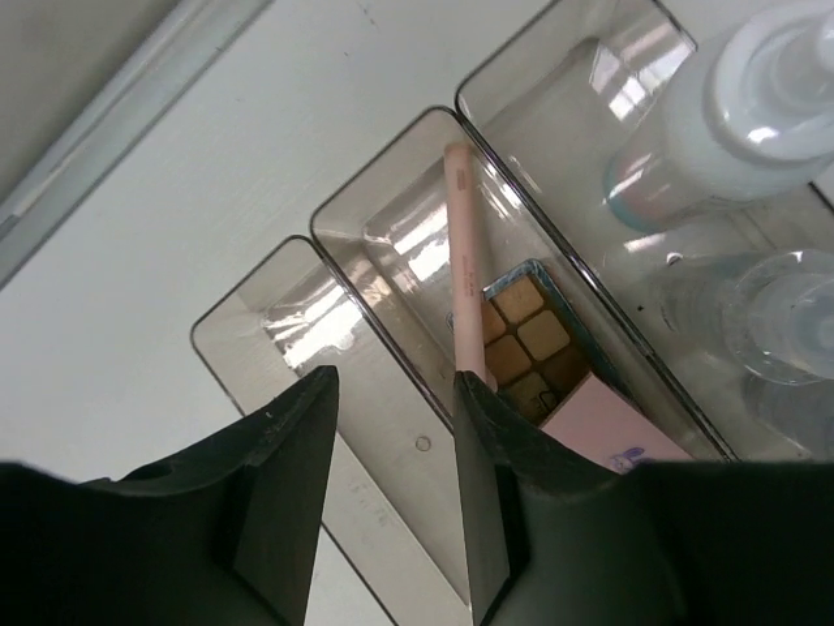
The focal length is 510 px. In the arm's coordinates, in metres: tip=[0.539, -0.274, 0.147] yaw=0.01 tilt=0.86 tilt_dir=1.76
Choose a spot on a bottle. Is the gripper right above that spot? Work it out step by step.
Bottle: pixel (736, 133)
Going straight down, the gripper lands at: (448, 343)
Gap right in the picture ≈ 0.083 m
Gap up in the picture ≈ 0.058 m
Picture right, in the arm's axes = (cos(yaw), sin(yaw)) = (cos(0.01), sin(0.01)) = (1.000, 0.010)
Picture up, in the arm's axes = (-sin(yaw), cos(yaw)) = (-0.010, 1.000)
Move = gap right × picture right + gap up × picture up = 0.083 × (1.000, 0.010) + 0.058 × (-0.010, 1.000) = (0.082, 0.059) m
Target = tip + move = (0.539, -0.274) + (0.082, 0.059) = (0.621, -0.215) m
Length of the move = √(0.082² + 0.059²) = 0.101 m
Lined up (within 0.02 m)? 0.101 ≥ 0.02, so no
